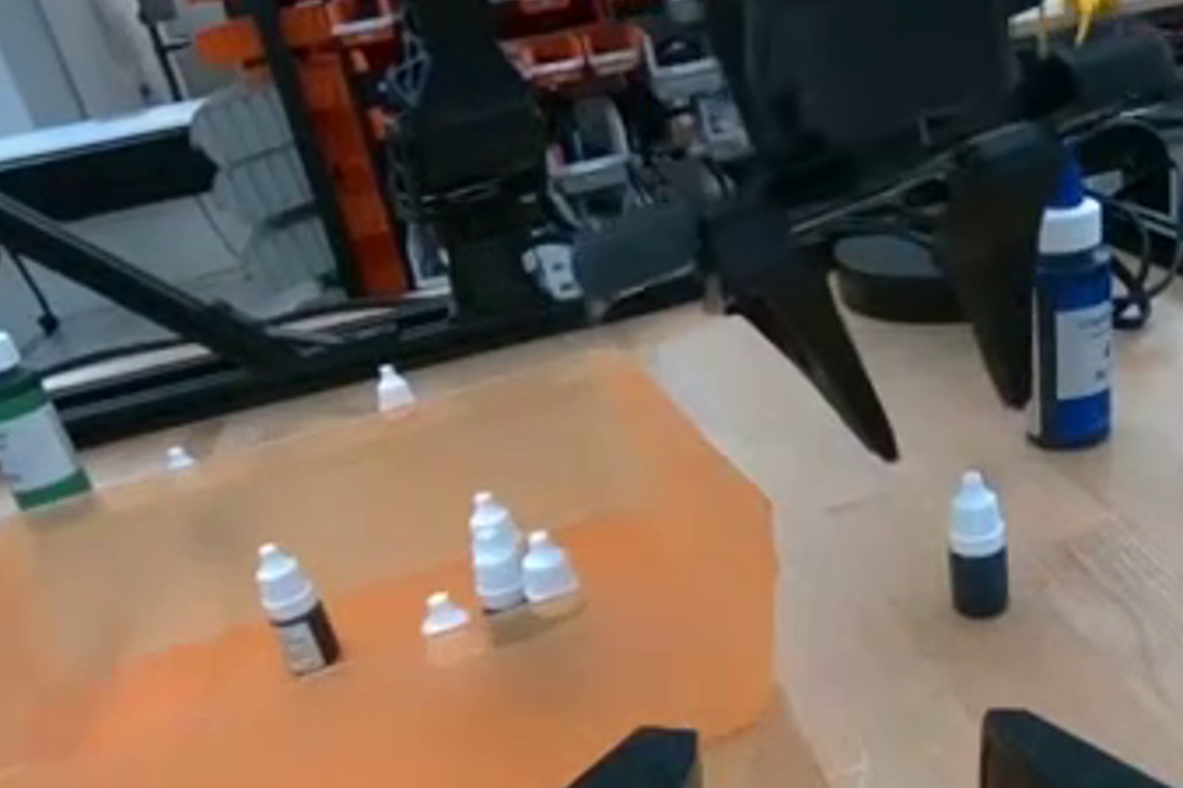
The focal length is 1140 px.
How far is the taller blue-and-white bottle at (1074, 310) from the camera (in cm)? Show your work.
Real span ≈ 10.4 cm
Edges: (1071, 450), (1077, 180)
Apparent span = √((1077 − 1071)² + (450 − 180)²) = 270 px
Depth = focal length × real span ÷ apparent span = 1140 × 10.4 ÷ 270 = 43.9 cm
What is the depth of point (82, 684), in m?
0.422
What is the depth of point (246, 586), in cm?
44.7
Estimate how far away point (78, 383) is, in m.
0.708
